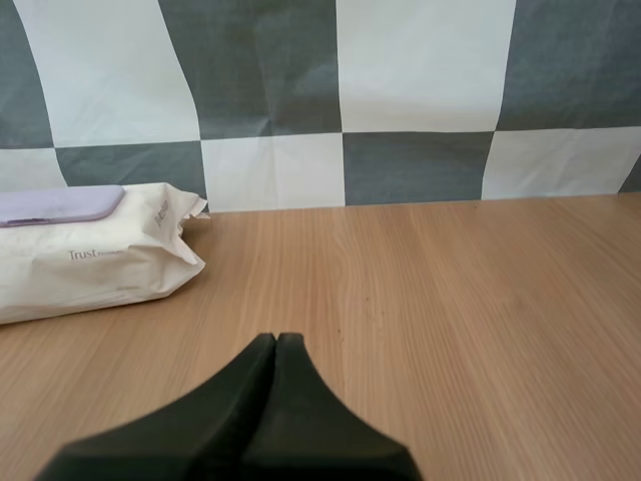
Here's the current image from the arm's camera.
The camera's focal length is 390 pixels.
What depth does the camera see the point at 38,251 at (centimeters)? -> Its depth is about 28.4cm.
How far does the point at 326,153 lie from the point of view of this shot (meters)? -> 0.428m from the camera.
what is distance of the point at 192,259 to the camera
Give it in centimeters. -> The camera is 31.8cm from the point at 192,259.
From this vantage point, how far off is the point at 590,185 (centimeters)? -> The depth is 43.7cm.
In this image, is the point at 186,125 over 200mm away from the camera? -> yes
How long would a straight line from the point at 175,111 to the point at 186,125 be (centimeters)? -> I'd say 1.7cm.
